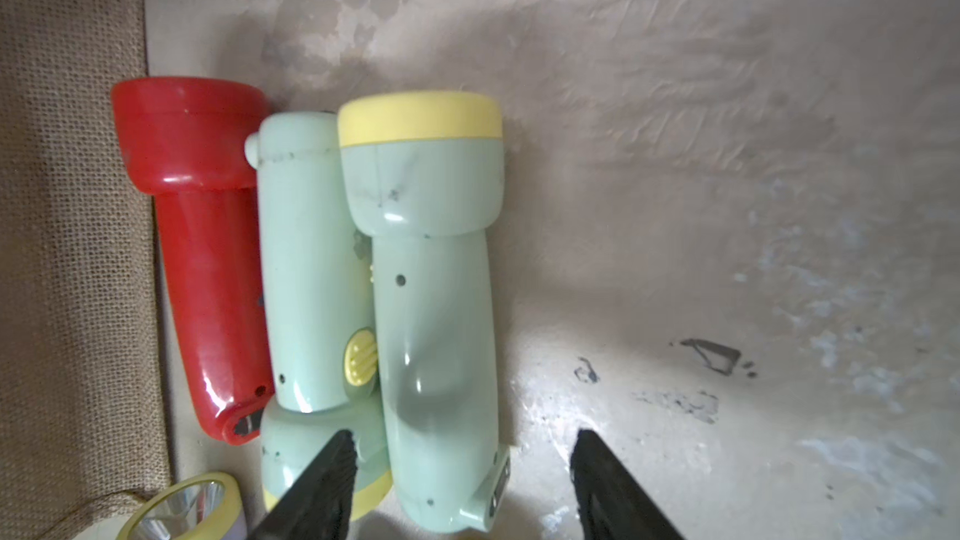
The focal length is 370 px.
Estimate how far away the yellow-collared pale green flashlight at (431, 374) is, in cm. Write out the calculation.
Actual size ~ 11.9 cm
Edges: (418, 91), (439, 533)
Size in pixels = sqrt((439 - 418)**2 + (533 - 91)**2) = 442 px
Distance from the camera = focal length * actual size / size in pixels = 370 * 11.9 / 442 = 10.0 cm
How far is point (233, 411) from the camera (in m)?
0.136
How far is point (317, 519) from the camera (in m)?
0.071
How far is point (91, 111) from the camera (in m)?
0.166
